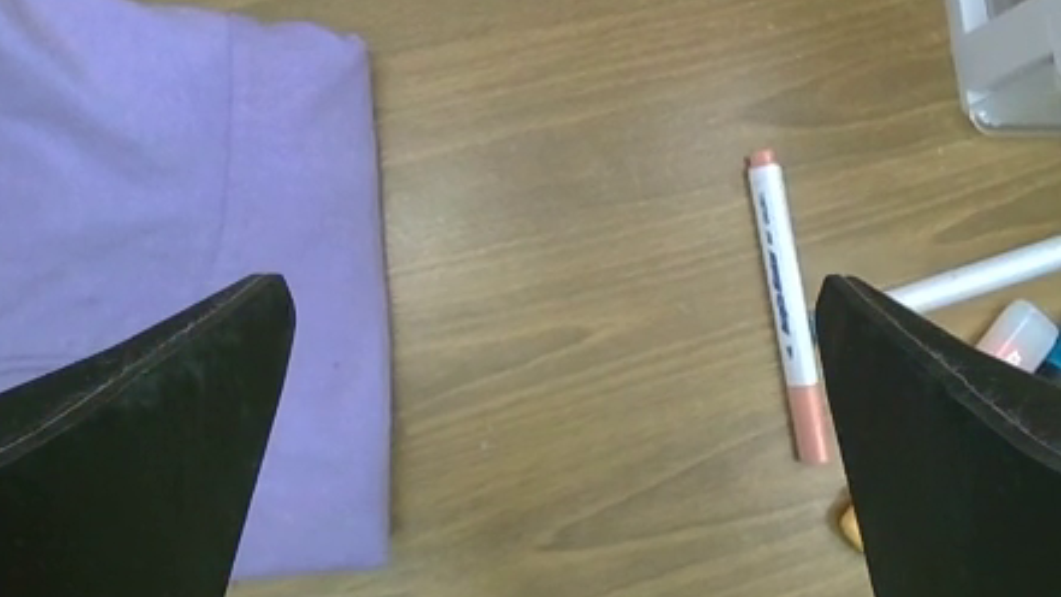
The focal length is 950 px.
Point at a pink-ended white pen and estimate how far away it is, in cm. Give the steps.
Location: (768, 196)
Opposite edges: (761, 153), (818, 463)
Apparent span = √((818 − 761)² + (463 − 153)²) = 315 px
True span ≈ 12.2 cm
Distance from the camera = focal length × true span / apparent span = 950 × 12.2 / 315 = 36.8 cm
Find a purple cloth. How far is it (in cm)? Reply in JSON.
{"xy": [58, 160], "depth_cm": 31.1}
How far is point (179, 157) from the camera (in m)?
0.313
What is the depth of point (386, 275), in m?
0.347
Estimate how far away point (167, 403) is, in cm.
10.7
